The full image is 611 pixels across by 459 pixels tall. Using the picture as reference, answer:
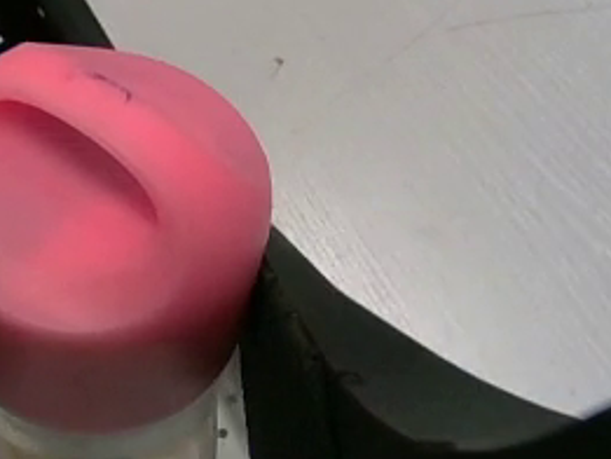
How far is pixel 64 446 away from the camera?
127mm

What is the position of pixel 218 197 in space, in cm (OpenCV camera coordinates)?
(-1.0, -0.4, 10.6)

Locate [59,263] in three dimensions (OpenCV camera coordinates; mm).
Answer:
(-28, 4, 101)

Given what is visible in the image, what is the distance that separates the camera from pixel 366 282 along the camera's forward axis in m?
0.372

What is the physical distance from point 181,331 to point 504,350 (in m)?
0.275

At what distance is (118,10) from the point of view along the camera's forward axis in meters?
0.401

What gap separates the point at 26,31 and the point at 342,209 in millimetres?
147

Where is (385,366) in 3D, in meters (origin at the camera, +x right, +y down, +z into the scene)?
(0.007, 0.013, 0.093)

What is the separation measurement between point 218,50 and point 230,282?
30.0 cm

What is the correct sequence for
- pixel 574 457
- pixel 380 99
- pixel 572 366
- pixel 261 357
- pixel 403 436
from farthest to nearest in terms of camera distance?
pixel 380 99, pixel 572 366, pixel 261 357, pixel 403 436, pixel 574 457

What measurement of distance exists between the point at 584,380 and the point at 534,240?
54 millimetres

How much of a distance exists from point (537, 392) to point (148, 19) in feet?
0.716

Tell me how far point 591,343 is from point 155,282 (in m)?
0.295

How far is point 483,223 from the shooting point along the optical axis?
0.380m

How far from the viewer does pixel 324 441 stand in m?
0.088

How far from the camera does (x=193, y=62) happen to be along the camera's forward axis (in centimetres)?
39.5

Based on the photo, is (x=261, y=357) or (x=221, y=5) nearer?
(x=261, y=357)

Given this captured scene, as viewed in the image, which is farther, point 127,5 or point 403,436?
point 127,5

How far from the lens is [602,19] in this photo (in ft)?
1.333

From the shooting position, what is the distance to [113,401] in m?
0.114

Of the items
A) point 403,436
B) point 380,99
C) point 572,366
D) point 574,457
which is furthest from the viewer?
point 380,99

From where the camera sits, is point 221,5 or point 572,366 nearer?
point 572,366

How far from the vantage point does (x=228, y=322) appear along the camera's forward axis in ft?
0.383
